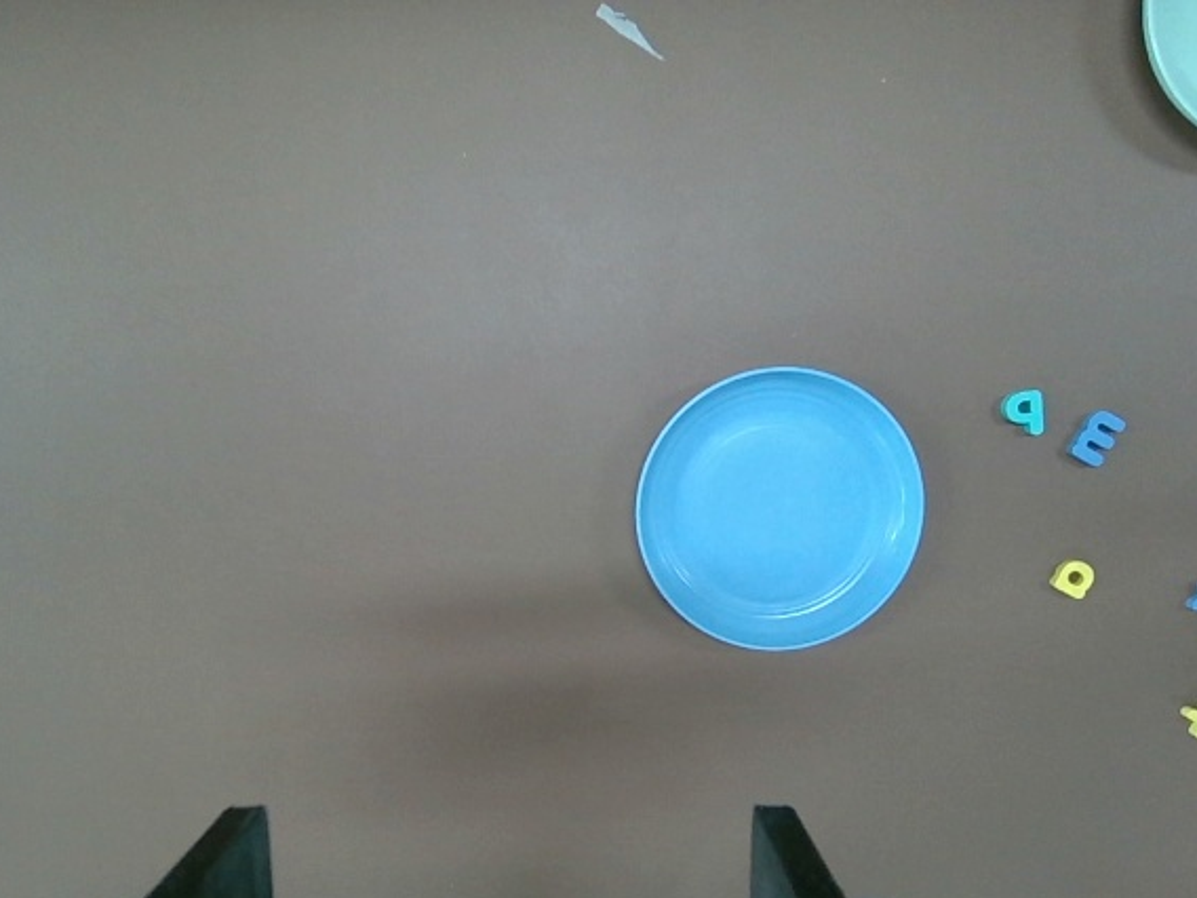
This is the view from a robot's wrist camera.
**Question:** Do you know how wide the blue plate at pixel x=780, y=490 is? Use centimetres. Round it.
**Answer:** Approx. 19 centimetres.

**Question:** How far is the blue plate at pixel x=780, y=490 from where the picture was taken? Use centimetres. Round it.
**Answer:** Approx. 57 centimetres.

